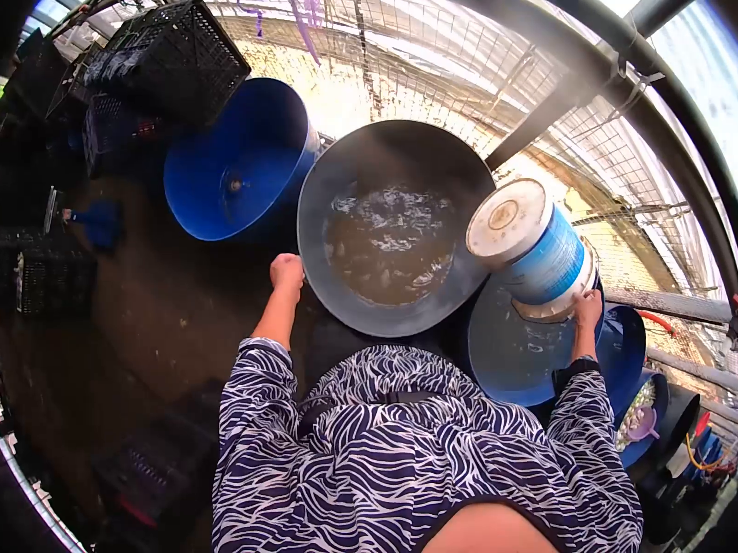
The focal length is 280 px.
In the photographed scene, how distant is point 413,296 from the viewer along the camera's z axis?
110.5 centimetres

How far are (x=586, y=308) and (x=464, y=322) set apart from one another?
0.34 m

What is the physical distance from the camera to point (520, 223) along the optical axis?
1.641ft

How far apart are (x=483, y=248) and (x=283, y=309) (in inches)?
16.55

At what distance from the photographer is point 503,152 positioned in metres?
0.62

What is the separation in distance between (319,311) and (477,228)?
1.725ft

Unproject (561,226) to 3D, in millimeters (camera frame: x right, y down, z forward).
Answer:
(403, -105, 484)

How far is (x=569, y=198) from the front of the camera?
1.62 meters

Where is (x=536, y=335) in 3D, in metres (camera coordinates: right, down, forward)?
(0.598, 0.211, 0.869)

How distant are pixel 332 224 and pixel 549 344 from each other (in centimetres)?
94.7

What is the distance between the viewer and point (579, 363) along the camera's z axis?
1.235ft

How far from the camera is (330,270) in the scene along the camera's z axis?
1100mm

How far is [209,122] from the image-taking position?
0.74 meters

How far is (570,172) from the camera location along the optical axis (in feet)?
5.19

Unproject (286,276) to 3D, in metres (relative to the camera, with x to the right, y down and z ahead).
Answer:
(-0.143, 0.000, 0.478)

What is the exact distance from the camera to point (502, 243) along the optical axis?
522 millimetres
